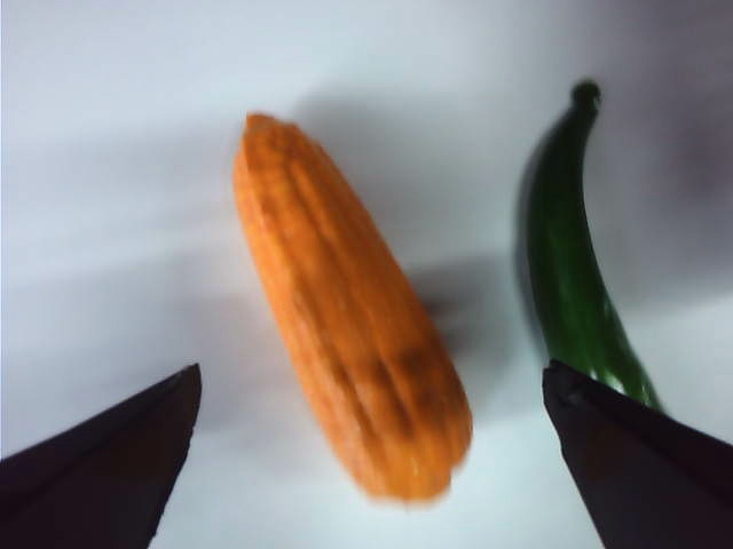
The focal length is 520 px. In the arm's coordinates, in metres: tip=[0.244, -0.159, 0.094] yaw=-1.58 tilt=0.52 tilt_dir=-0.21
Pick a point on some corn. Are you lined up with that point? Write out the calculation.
Corn: at (344, 309)
Going straight down, the gripper lands at: (370, 378)
Error right in the image ≈ -0.007 m
Error up in the image ≈ 0.019 m
Image right, in the arm's axes = (cos(yaw), sin(yaw)) = (cos(-1.58), sin(-1.58)) = (-0.009, -1.000)
Image up, in the arm's axes = (-sin(yaw), cos(yaw)) = (1.000, -0.009)
Move = error right * image right + error up * image up = -0.007 * (-0.009, -1.000) + 0.019 * (1.000, -0.009) = (0.019, 0.007) m
Goal = tip + move = (0.244, -0.159) + (0.019, 0.007) = (0.263, -0.152) m
Distance to move = sqrt(0.019^2 + 0.007^2) = 0.02025 m
Lined up (within 0.02 m)? 0.02025 >= 0.02, so no
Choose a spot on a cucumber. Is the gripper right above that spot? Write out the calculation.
Cucumber: at (573, 263)
Going straight down, the gripper lands at: (370, 378)
Error right in the image ≈ 0.079 m
Error up in the image ≈ 0.039 m
Image right, in the arm's axes = (cos(yaw), sin(yaw)) = (cos(-1.58), sin(-1.58)) = (-0.009, -1.000)
Image up, in the arm's axes = (-sin(yaw), cos(yaw)) = (1.000, -0.009)
Move = error right * image right + error up * image up = 0.079 * (-0.009, -1.000) + 0.039 * (1.000, -0.009) = (0.038, -0.079) m
Goal = tip + move = (0.244, -0.159) + (0.038, -0.079) = (0.282, -0.238) m
Distance to move = sqrt(0.038^2 + (-0.079)^2) = 0.088 m
Lined up (within 0.02 m)? 0.088 >= 0.02, so no
